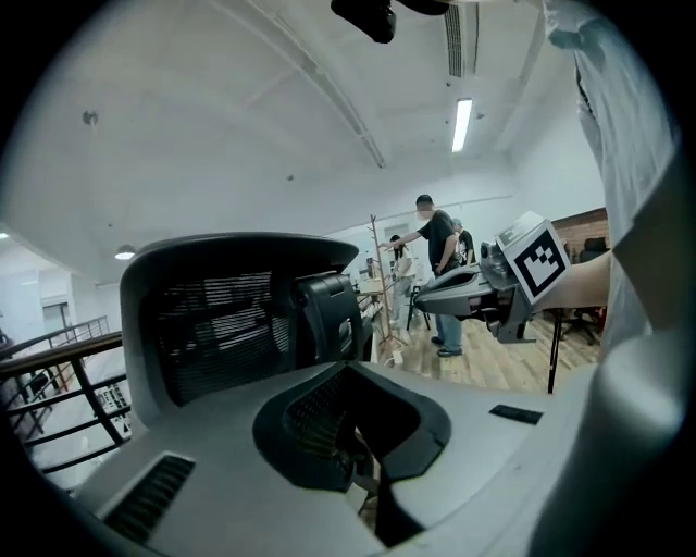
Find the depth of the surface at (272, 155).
roughly 2509 mm

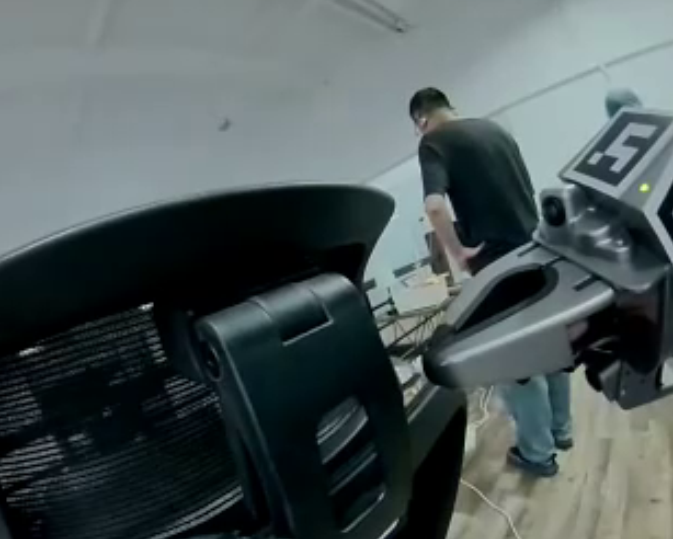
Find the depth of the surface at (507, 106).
roughly 3237 mm

